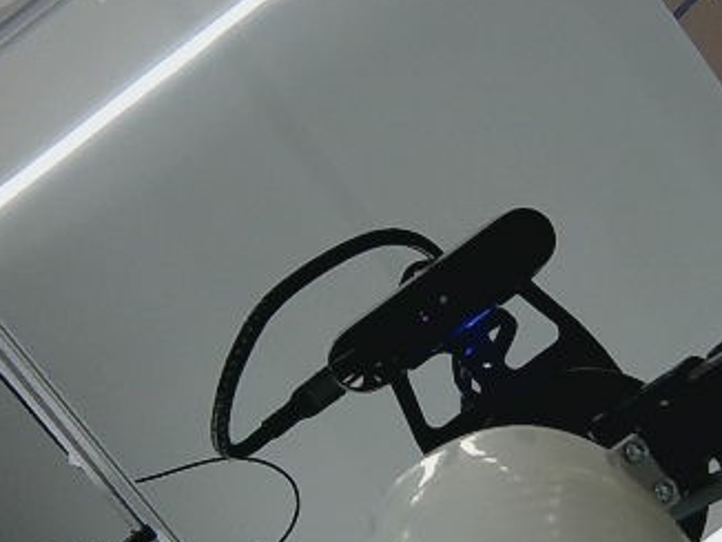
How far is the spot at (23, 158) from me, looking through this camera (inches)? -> 98.0 inches.
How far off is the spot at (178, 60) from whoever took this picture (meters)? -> 2.481 meters.
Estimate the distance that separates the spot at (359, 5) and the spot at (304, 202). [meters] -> 0.475 meters.
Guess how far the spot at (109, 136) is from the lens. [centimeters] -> 248.5 centimeters.
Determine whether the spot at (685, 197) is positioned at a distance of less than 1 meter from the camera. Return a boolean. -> False
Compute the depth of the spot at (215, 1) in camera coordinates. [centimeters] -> 248.3 centimeters.
